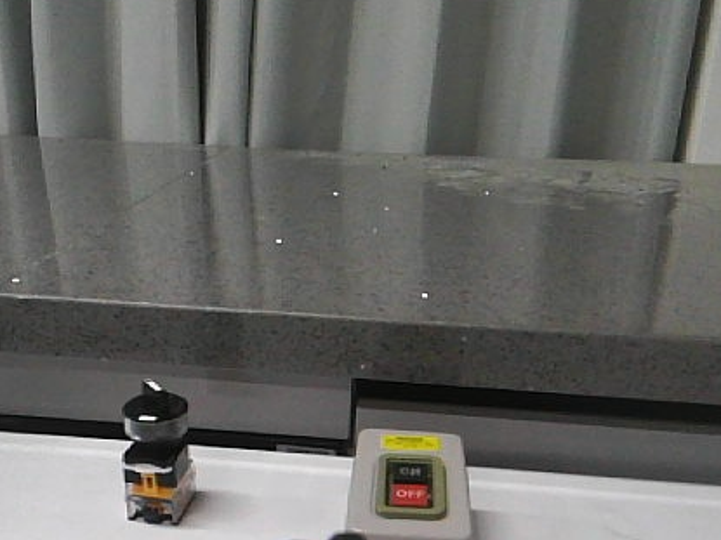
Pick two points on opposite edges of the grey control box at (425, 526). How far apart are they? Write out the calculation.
True size ≈ 5.5 cm
Opposite edges: (348, 521), (471, 530)
Size in the image = sqrt((471 - 348)^2 + (530 - 521)^2) = 123 px
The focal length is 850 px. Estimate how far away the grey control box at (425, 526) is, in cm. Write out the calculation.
Distance = focal length * true size / size in the image = 850 * 5.5 / 123 = 38.0 cm
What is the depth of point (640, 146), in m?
1.030
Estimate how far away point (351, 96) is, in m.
1.088
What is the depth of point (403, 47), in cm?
103.7
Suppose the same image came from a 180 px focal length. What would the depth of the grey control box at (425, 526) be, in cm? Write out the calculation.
Distance = focal length * true size / size in the image = 180 * 5.5 / 123 = 8.0 cm
